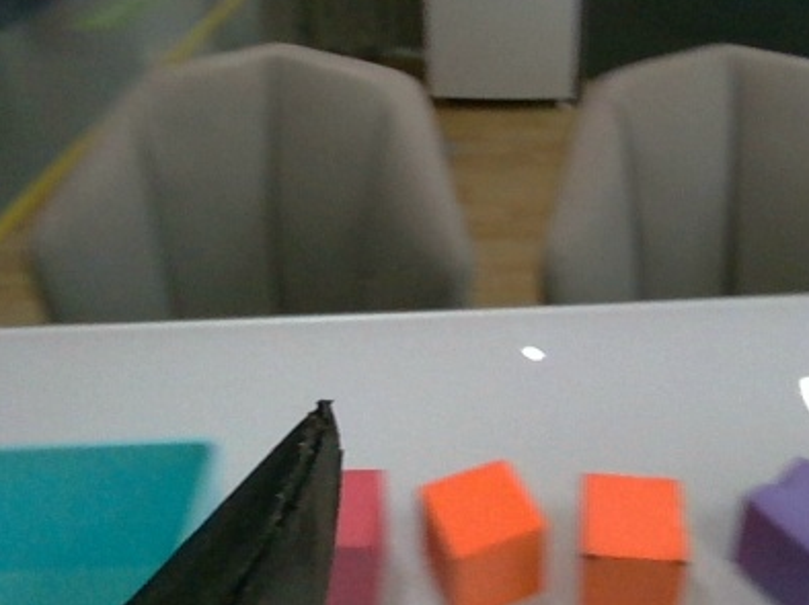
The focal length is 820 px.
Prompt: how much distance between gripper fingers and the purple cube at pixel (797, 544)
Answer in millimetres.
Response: 427

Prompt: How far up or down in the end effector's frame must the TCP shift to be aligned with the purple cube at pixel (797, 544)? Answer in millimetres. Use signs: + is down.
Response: 318

